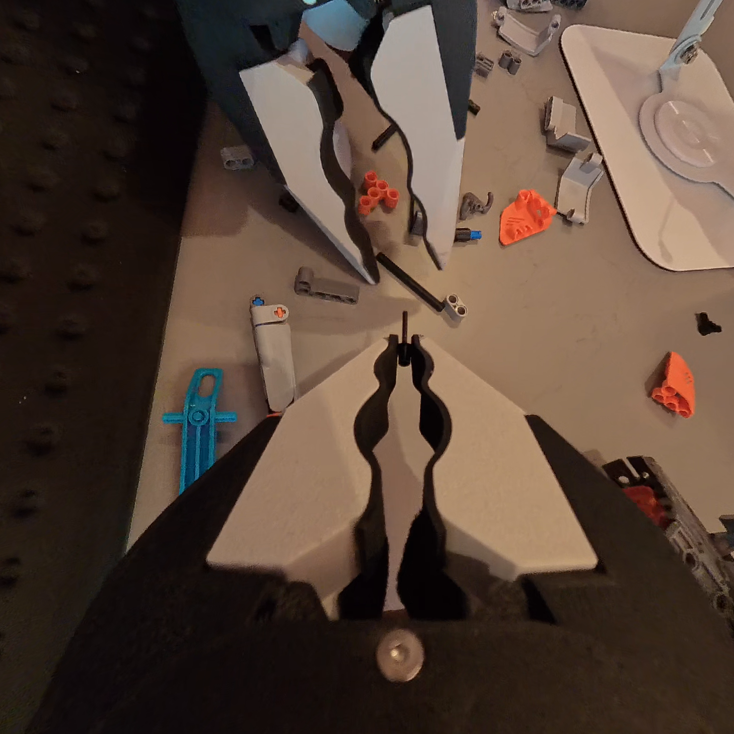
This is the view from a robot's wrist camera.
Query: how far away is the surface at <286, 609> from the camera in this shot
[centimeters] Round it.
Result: ~6 cm.
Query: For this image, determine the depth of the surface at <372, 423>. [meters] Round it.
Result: ~0.10 m.
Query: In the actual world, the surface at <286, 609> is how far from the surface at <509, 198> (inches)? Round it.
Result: ~11 in.
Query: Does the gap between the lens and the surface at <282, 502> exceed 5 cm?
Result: Yes.
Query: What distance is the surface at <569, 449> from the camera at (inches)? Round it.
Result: ~3 in.
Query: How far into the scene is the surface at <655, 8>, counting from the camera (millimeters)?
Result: ~360 mm.
